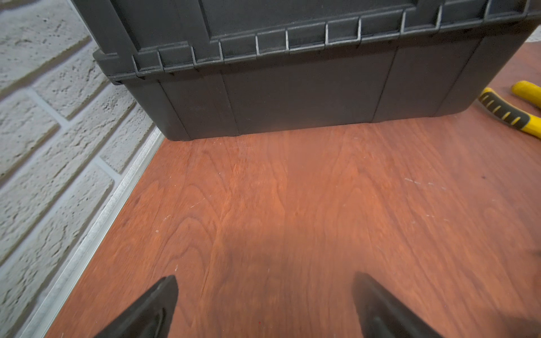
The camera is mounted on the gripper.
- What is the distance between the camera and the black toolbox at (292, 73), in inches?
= 7.4
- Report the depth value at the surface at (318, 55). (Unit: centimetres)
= 17.2
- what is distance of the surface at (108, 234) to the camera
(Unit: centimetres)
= 20.8
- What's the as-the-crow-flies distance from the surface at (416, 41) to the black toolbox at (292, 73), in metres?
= 0.107
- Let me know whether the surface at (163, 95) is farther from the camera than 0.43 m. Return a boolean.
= false
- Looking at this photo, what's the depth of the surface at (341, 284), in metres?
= 0.148
